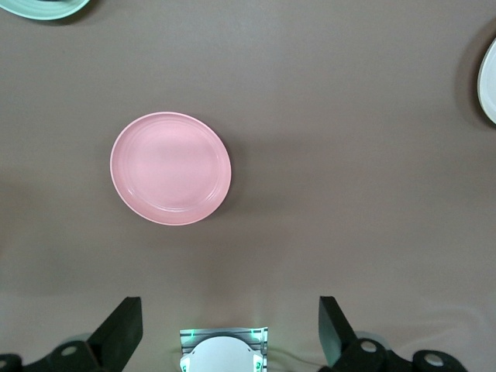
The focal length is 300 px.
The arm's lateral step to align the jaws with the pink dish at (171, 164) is 12.5 cm to the left.
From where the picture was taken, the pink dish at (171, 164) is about 51.3 cm away.
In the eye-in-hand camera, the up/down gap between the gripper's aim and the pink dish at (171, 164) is 7.3 cm up.
